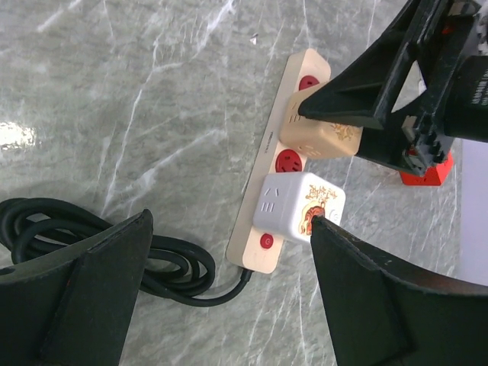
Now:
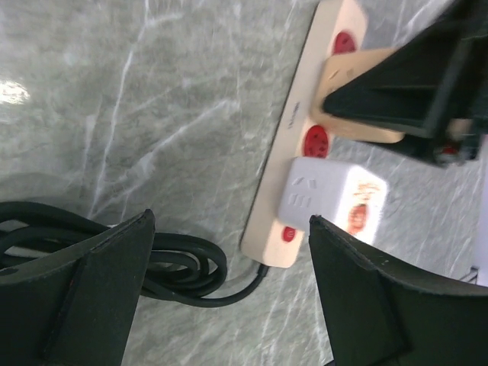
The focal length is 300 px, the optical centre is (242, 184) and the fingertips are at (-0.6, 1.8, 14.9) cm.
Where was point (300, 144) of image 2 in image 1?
[273, 163]
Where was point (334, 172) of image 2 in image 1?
[292, 180]
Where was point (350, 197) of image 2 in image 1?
[305, 200]
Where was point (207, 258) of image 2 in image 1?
[197, 261]
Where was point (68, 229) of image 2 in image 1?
[81, 224]
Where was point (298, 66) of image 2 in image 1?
[274, 103]
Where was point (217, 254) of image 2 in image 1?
[207, 258]
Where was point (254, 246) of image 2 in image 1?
[236, 252]
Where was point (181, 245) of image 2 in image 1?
[175, 247]
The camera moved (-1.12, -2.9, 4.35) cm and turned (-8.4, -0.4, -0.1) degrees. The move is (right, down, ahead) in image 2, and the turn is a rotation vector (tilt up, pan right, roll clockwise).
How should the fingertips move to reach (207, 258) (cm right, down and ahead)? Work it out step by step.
Same point in image 1: (197, 261)
Lens distortion: small
Without the rotation = (197, 261) rotated by (8.4, 0.4, 0.1) degrees = (200, 215)
Parallax in y = 215 - 258 = -43 px
Pixels from centre = 215 - 184 = 31 px
Depth = (focal length * move down - pixels from centre * move ahead) / parallax = (300 * (-2.9) - 31 * 4.35) / (-43) = (-870 - 134.85) / (-43) = -1004.85 / (-43) = 23.4 cm
Right of the camera = (x - centre x) * depth / focal length = (207 - 242) * 23.4 / 300 = -2.7 cm
Down from the camera = (y - centre y) * depth / focal length = (258 - 184) * 23.4 / 300 = 5.8 cm
From the fingertips = (right, down, depth) - fingertips = (-2.7, 5.8, 23.4) - (-0.6, 1.8, 14.9) = (-2.1, 4.0, 8.5) cm
Between the fingers? no
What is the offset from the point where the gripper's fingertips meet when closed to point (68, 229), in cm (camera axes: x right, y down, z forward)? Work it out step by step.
Same point in image 1: (81, 224)
Lens distortion: small
Without the rotation = (81, 224) rotated by (8.4, 0.4, 0.1) degrees = (85, 179)
Parallax in y = 179 - 229 = -50 px
Pixels from centre = 179 - 184 = -5 px
Depth = (focal length * move down - pixels from centre * move ahead) / parallax = (300 * (-2.9) - (-5) * 4.35) / (-50) = (-870 - (-21.75)) / (-50) = -848.25 / (-50) = 17.0 cm
Right of the camera = (x - centre x) * depth / focal length = (68 - 242) * 17.0 / 300 = -9.9 cm
Down from the camera = (y - centre y) * depth / focal length = (229 - 184) * 17.0 / 300 = 2.5 cm
From the fingertips = (right, down, depth) - fingertips = (-9.9, 2.5, 17.0) - (-0.6, 1.8, 14.9) = (-9.3, 0.7, 2.1) cm
Between the fingers? no
